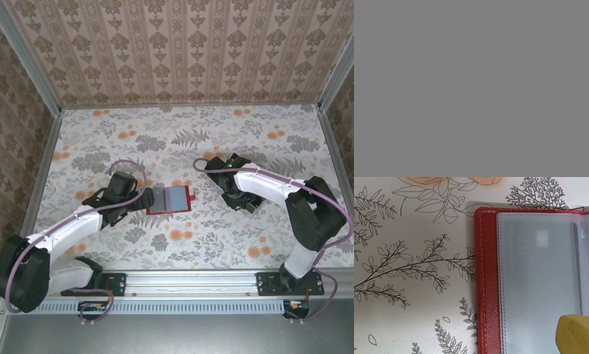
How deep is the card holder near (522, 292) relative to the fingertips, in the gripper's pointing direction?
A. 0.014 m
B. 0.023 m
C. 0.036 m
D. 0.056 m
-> D. 0.056 m
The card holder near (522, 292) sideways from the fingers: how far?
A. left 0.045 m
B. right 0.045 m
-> B. right 0.045 m
